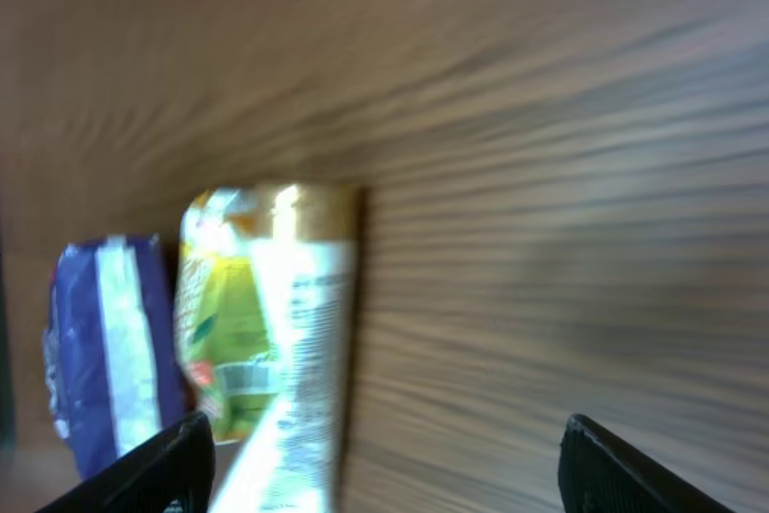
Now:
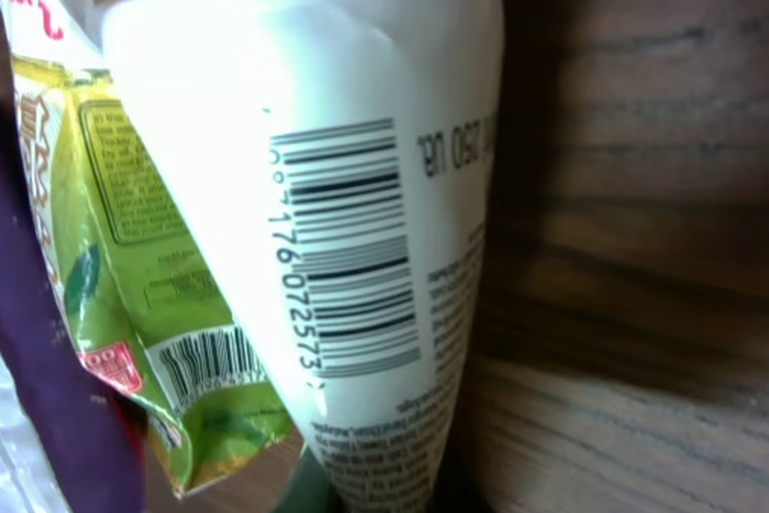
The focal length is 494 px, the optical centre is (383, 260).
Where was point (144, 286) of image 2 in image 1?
[224, 335]
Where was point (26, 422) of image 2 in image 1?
[156, 395]
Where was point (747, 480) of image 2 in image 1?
[442, 411]
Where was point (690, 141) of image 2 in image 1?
[412, 292]
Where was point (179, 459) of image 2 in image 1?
[219, 425]
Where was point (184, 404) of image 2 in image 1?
[227, 394]
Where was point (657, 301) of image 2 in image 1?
[410, 344]
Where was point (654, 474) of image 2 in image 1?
[418, 417]
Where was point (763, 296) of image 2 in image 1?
[435, 340]
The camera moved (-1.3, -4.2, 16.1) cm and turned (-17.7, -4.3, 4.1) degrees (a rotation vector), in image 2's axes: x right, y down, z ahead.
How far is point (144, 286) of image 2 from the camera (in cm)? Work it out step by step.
Match in image 1: (224, 335)
Lens distortion: small
Without the rotation = (224, 335) rotated by (17.7, 4.3, -4.1) degrees = (265, 191)
Disparity in x = 265 - 144 = 121 px
Pixels from centre = 265 - 383 = -118 px
Depth = (focal length * move right - pixels from centre * move ahead) / disparity = (494 * (-1.3) - (-118) * 16.1) / 121 = (-642.2 - (-1899.8)) / 121 = 1257.6 / 121 = 10.4 cm
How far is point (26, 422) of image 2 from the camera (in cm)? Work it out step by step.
Match in image 1: (156, 395)
Lens distortion: small
Without the rotation = (156, 395) rotated by (17.7, 4.3, -4.1) degrees = (211, 251)
Disparity in x = 211 - 26 = 185 px
Pixels from centre = 211 - 383 = -172 px
Depth = (focal length * move right - pixels from centre * move ahead) / disparity = (494 * (-1.3) - (-172) * 16.1) / 185 = (-642.2 - (-2769.2)) / 185 = 2127 / 185 = 11.5 cm
